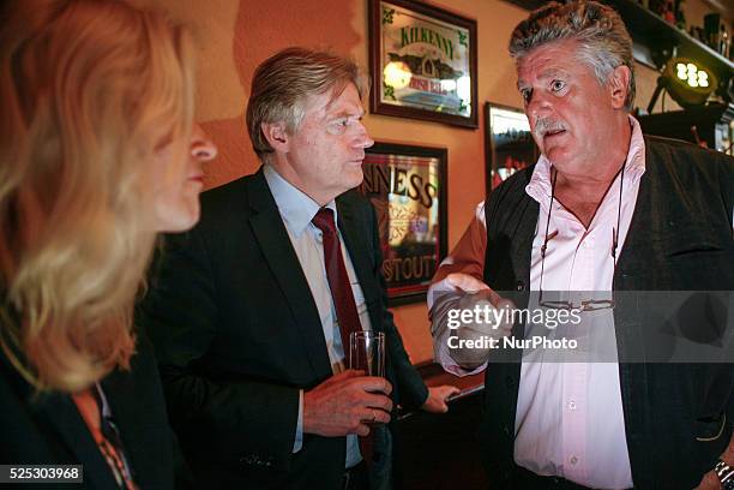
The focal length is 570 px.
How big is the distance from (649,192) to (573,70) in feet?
1.30

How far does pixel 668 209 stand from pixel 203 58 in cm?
144

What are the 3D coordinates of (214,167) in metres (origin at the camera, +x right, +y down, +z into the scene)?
(-0.51, -0.26, 1.89)

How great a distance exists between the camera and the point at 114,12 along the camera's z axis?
0.81 metres

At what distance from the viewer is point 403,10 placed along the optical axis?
242 cm

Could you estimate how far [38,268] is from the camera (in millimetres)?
734

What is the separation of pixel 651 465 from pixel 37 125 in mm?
1475

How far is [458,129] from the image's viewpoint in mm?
2811

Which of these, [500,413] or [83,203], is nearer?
[83,203]

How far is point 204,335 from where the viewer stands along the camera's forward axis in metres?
1.45

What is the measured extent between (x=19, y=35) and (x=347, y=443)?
1.25 metres

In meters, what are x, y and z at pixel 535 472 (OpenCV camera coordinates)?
(0.46, 0.61, 1.53)

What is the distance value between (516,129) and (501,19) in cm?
59

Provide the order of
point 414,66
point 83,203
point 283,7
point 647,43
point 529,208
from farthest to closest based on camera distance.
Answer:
point 647,43 > point 414,66 > point 283,7 > point 529,208 > point 83,203

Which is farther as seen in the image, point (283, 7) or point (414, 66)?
point (414, 66)

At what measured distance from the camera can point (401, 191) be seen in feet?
8.15

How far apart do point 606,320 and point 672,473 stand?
40cm

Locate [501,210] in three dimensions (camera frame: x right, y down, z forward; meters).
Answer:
(0.41, -0.10, 1.74)

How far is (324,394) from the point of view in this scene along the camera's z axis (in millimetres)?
1402

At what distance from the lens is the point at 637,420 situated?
1.39 m

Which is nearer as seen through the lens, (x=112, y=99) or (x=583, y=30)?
(x=112, y=99)

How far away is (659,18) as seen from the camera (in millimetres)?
3893

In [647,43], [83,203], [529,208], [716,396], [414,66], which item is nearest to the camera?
[83,203]
